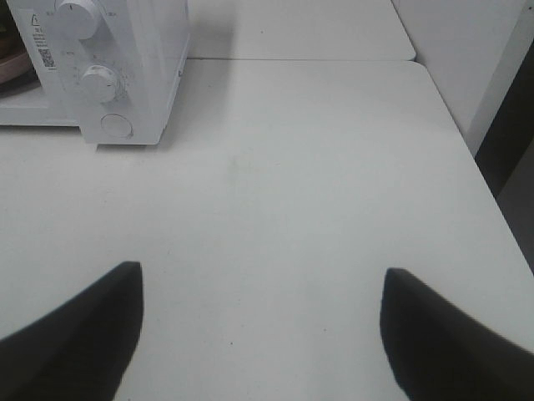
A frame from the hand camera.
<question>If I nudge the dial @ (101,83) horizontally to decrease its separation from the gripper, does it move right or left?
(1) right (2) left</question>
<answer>(1)</answer>
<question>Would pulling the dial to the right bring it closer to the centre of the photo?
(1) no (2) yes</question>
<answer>(2)</answer>
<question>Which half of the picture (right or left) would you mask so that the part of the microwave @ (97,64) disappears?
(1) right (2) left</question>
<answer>(2)</answer>
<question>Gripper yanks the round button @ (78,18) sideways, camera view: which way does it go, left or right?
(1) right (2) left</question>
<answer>(1)</answer>
